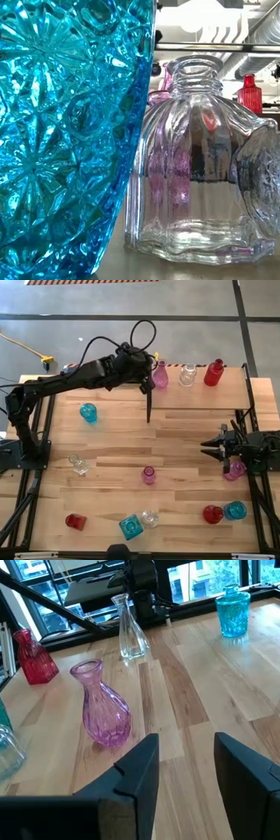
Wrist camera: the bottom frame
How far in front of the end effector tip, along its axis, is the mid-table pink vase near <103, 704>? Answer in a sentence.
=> The along-axis distance from the fingertips to the mid-table pink vase near <103, 704> works out to 18.6 cm.
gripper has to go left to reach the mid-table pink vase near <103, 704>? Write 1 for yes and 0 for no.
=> 1
